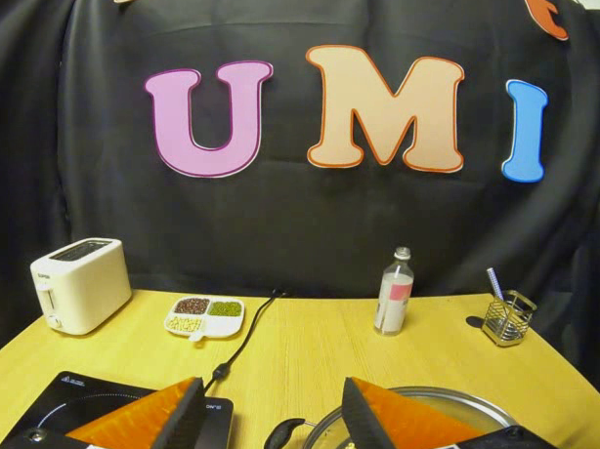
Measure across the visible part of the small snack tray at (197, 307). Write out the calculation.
Physical size ≈ 15.0 cm
Opposite edges: (167, 314), (244, 318)
Apparent size = √((244 − 167)² + (318 − 314)²) = 77 px
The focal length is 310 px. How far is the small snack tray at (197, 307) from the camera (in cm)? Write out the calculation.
Depth = focal length × physical size ÷ apparent size = 310 × 15.0 ÷ 77 = 60.4 cm
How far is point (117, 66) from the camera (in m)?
0.588
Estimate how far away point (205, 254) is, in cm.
73.5
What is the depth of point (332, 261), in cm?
69.9
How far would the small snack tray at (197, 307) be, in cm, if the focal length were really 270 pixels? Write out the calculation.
Depth = focal length × physical size ÷ apparent size = 270 × 15.0 ÷ 77 = 52.6 cm
